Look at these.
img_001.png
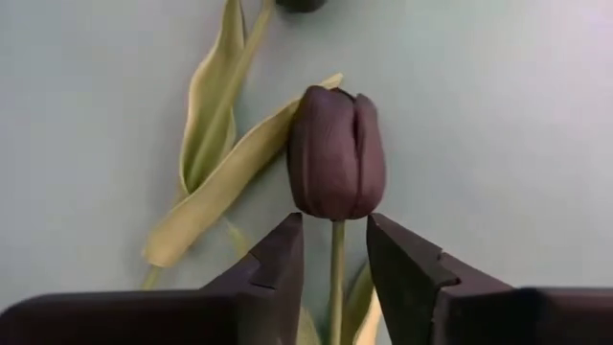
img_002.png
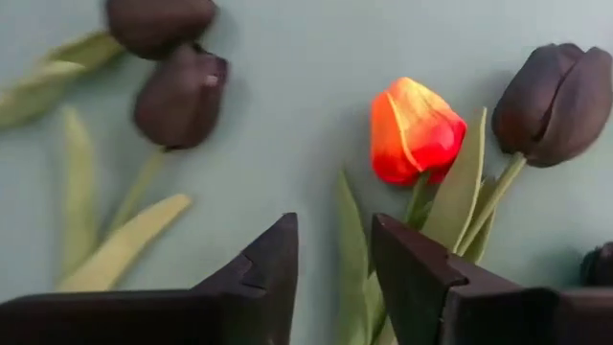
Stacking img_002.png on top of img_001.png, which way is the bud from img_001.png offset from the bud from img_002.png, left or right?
right
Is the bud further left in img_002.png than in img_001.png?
yes
